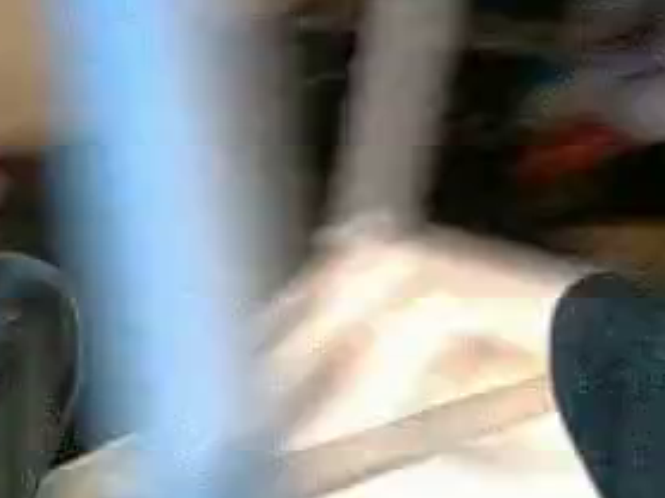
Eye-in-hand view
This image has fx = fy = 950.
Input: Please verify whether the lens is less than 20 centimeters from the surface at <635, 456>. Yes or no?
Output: Yes.
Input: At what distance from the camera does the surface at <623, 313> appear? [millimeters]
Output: 93 millimeters.
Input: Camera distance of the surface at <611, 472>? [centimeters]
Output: 9.3 centimeters.
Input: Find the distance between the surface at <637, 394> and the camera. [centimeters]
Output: 8.8 centimeters.
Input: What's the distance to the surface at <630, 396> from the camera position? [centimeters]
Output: 9.0 centimeters.
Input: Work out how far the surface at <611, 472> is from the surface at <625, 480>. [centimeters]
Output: 0.3 centimeters.
